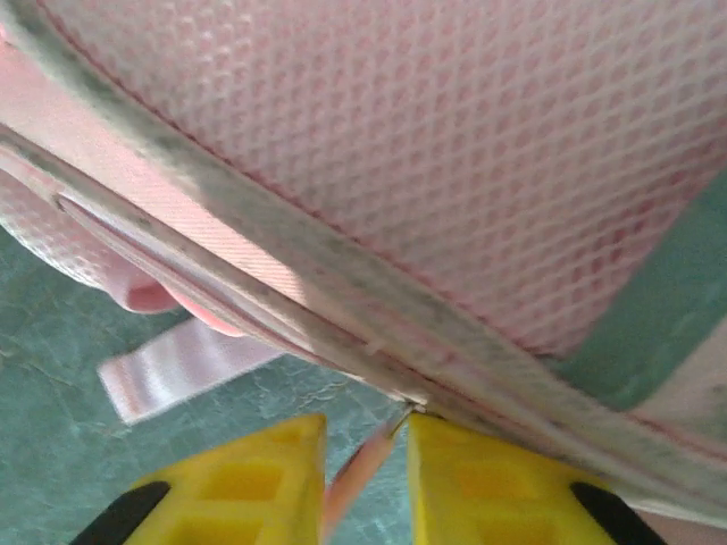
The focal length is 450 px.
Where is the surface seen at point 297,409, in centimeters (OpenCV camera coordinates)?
(-2.5, 4.9, 15.6)

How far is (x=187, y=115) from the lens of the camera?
0.206 ft

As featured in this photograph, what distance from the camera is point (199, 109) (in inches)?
2.46

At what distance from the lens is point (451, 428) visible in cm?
8.2

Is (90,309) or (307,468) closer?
(307,468)

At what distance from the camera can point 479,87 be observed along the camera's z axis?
0.186ft

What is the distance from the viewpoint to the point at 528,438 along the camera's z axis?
2.82 inches

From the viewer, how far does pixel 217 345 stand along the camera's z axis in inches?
6.46

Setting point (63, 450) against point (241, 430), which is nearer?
point (241, 430)

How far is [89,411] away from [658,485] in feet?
0.678

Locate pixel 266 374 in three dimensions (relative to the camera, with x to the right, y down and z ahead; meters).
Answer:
(-0.036, 0.038, 0.159)

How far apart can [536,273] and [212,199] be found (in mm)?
47

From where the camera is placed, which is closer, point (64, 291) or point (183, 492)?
point (183, 492)

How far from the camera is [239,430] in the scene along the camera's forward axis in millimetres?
165

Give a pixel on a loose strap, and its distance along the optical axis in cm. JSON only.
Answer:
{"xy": [172, 376], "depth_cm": 17.3}

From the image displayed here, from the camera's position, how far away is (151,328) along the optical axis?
0.571 feet
